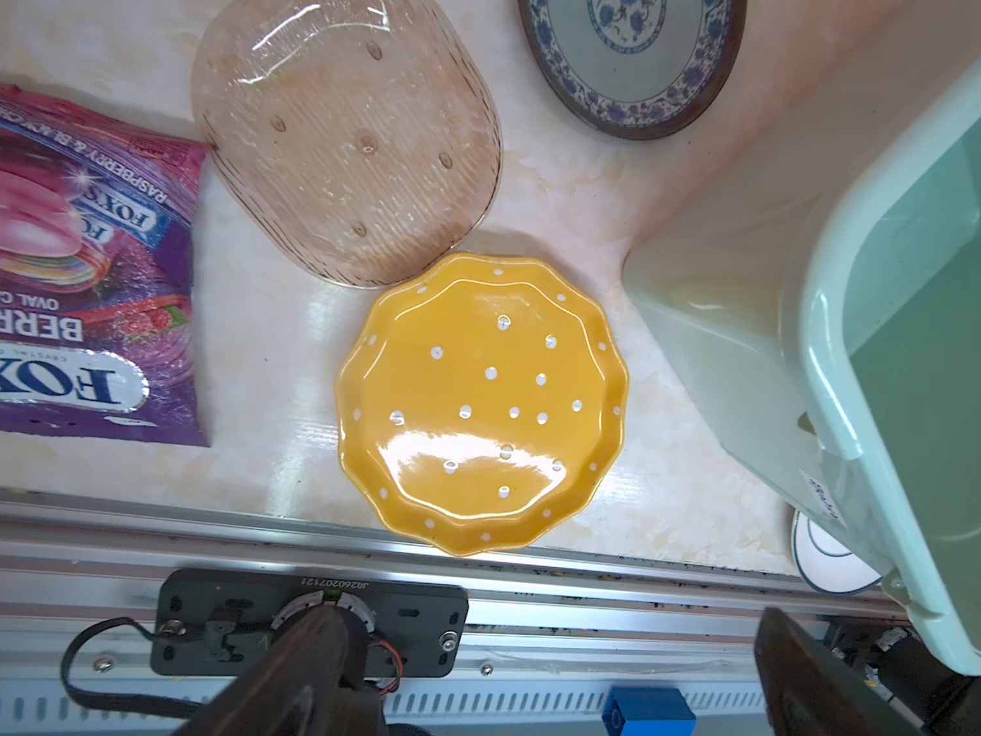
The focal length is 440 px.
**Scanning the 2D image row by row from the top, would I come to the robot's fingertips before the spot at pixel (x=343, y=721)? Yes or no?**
yes

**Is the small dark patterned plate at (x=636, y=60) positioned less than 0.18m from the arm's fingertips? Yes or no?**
no

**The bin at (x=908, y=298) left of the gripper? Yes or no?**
no

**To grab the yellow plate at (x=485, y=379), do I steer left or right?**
left

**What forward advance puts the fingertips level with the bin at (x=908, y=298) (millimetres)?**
309mm

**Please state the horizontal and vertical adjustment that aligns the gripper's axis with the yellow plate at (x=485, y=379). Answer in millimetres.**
left: 39mm and down: 47mm

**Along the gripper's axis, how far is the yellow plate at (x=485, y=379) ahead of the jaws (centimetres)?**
20.9cm

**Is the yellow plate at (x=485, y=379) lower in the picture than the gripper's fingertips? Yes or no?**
no

